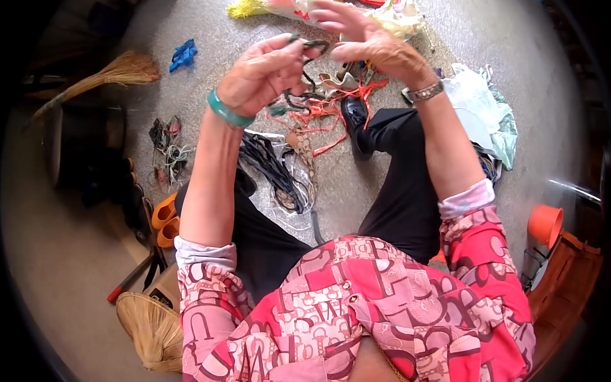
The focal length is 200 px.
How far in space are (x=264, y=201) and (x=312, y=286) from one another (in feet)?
1.758

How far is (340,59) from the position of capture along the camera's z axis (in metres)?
0.187

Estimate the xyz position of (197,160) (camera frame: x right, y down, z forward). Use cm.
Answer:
(-12.5, -3.5, 21.0)

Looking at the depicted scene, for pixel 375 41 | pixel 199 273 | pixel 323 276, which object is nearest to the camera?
pixel 375 41

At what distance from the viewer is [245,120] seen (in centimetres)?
21.7

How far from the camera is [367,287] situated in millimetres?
211

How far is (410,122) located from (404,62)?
14.5cm

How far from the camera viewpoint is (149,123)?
66.2 cm

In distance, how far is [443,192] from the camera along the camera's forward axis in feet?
0.766

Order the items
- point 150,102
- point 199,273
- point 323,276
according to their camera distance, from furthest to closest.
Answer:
point 150,102 > point 323,276 > point 199,273

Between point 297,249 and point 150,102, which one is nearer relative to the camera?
point 297,249

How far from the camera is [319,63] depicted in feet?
2.007

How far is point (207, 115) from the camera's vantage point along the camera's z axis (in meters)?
0.193

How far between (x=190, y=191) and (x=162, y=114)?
707 mm

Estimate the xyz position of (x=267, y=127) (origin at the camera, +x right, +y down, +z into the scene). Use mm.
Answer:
(-133, -223, 675)

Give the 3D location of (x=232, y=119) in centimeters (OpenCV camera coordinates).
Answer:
(-8.0, -7.8, 20.2)

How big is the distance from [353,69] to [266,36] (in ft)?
1.128

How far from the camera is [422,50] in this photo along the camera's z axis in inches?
22.37

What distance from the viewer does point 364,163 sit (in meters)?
0.702

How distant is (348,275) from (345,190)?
0.524 meters

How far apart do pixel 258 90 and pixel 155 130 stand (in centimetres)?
77.2

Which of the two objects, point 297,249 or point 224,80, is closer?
point 224,80

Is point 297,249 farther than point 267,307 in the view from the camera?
Yes
